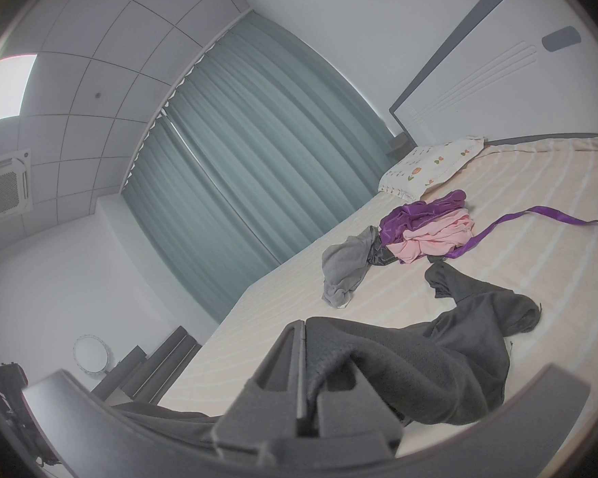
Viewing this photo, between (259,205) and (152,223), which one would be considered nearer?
(259,205)

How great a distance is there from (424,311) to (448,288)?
0.06 metres

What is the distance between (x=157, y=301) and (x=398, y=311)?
286.4 centimetres

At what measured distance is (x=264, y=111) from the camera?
57.36 inches

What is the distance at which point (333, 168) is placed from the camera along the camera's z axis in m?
1.54

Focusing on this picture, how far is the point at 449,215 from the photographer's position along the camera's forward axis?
14.02 inches

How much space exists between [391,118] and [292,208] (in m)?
1.20

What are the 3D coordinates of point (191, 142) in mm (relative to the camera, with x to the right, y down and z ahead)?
(-1244, -1100, 1675)

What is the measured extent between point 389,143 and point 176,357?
3.46 metres

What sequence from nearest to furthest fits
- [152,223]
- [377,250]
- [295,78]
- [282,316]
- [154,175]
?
[377,250] → [282,316] → [295,78] → [154,175] → [152,223]

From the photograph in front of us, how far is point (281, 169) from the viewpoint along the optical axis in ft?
5.32

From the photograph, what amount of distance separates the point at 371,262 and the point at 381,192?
0.84m

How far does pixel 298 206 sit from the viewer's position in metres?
1.71

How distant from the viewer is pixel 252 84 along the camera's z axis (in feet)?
4.50

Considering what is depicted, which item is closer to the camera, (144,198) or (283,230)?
(283,230)

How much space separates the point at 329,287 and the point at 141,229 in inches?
123.82

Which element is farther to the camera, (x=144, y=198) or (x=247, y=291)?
(x=144, y=198)

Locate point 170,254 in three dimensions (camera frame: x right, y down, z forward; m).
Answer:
(-1.899, 0.244, 2.271)

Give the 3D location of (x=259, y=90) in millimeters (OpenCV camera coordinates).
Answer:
(-396, -1462, 1387)

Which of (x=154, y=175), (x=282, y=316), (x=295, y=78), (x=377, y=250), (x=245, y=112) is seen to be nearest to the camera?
(x=377, y=250)

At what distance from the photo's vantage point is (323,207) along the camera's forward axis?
5.473ft

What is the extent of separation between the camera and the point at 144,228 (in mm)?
2248

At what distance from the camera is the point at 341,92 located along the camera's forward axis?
128.4cm
